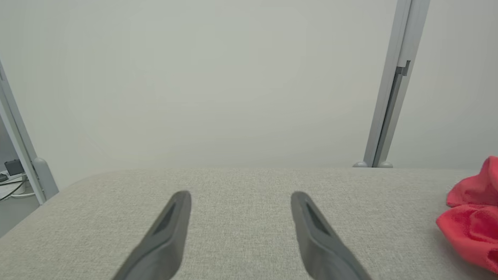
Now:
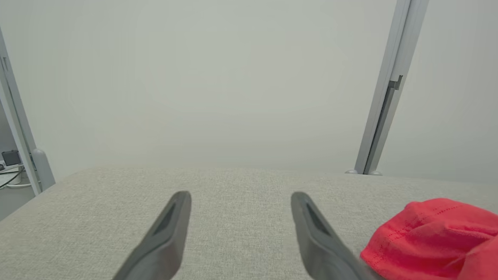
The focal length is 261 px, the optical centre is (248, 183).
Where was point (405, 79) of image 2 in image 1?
[412, 65]
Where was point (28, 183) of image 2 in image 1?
[31, 192]
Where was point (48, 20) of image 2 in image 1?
[39, 25]
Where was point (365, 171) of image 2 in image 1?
[375, 162]
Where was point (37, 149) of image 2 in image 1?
[38, 158]
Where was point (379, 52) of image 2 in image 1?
[384, 37]
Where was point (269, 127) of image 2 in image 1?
[273, 123]
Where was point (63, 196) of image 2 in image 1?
[63, 209]
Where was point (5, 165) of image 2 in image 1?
[9, 175]
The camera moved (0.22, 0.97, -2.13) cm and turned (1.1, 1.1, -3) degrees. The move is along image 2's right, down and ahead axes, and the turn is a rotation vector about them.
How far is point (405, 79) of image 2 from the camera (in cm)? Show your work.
Match in image 1: (412, 65)
Lens distortion: small
Without the rotation = (412, 65) rotated by (-1.1, -1.1, 3) degrees = (409, 81)
Shift in x = 409 - 405 = 4 px, too small to triangulate
Depth ~ 62.6 cm
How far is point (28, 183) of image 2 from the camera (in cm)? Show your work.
Match in image 1: (31, 192)
Lens distortion: too large to triangulate
Depth ~ 109.4 cm
